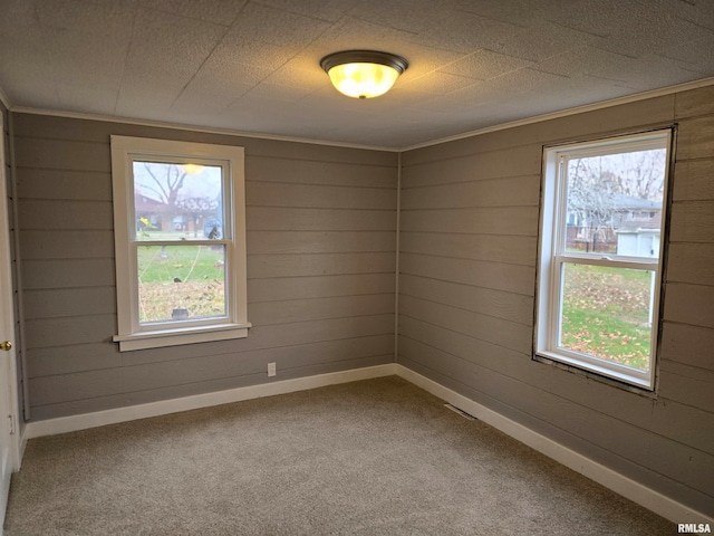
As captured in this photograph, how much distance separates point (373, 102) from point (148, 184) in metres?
1.85

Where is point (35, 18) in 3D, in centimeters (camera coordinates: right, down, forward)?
(-111, -86, 162)

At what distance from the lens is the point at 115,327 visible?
343 cm

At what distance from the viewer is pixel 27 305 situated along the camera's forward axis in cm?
314

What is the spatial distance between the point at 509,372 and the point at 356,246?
69.1 inches

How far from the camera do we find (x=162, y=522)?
2.38m

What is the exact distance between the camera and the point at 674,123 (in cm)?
236

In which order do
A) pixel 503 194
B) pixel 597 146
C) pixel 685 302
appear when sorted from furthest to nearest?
1. pixel 503 194
2. pixel 597 146
3. pixel 685 302

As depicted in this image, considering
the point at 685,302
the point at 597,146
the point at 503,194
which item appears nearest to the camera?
the point at 685,302

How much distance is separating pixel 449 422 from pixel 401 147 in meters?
2.44

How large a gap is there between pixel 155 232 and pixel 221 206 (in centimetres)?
55

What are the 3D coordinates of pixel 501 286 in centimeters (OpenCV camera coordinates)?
(105, 13, 341)

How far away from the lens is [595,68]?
208 cm

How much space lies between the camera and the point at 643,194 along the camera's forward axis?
2.58 meters

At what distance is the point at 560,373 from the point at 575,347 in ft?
0.64

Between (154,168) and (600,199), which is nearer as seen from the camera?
(600,199)

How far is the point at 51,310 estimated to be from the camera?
10.6 ft

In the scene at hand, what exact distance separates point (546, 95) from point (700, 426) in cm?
185

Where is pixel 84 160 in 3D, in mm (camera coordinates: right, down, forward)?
(-1882, -743, 3229)

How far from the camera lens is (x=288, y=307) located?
409cm

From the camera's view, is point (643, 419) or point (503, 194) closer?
point (643, 419)

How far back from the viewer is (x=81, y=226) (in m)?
3.25

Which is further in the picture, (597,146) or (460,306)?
(460,306)
